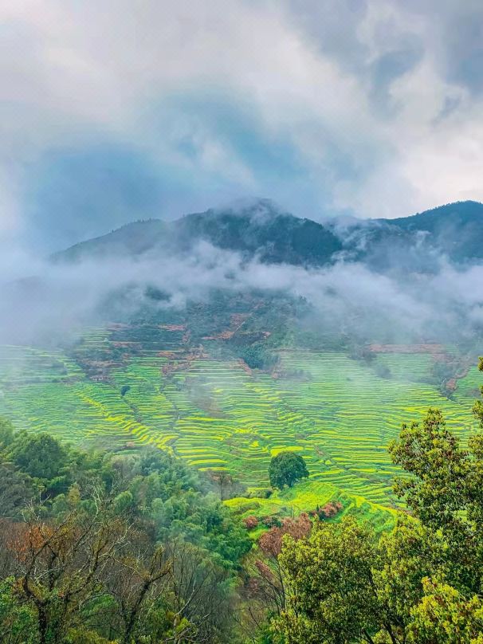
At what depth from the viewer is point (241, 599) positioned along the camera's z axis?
85.4 feet

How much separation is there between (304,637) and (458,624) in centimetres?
673

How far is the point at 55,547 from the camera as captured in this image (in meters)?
14.1

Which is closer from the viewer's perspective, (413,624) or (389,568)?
(413,624)

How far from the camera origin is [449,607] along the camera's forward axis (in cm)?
770

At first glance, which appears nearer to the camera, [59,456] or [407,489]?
[407,489]

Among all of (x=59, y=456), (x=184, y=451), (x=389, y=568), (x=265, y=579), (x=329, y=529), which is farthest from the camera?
(x=184, y=451)

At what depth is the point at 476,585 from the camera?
381 inches

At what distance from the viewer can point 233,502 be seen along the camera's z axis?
147 ft

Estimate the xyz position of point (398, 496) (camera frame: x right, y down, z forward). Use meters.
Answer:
(5.13, 5.67, 11.52)

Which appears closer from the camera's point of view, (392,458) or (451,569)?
(451,569)

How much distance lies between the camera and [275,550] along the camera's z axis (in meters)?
27.8

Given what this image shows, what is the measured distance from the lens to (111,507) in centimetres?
2744

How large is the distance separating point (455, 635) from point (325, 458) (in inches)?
2621

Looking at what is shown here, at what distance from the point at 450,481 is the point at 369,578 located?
16.7 feet

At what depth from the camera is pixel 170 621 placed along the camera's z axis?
56.5ft

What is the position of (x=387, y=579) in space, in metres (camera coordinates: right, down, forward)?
(4.56, 8.02, 11.04)

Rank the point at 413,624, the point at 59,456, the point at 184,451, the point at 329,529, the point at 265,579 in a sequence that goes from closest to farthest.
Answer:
the point at 413,624 < the point at 329,529 < the point at 265,579 < the point at 59,456 < the point at 184,451

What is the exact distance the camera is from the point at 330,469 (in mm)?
65312

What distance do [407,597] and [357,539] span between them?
3.08 m

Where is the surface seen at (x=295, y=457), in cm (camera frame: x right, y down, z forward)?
(862, 2179, 5672)

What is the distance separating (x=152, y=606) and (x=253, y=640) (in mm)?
7970

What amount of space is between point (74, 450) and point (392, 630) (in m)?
39.8
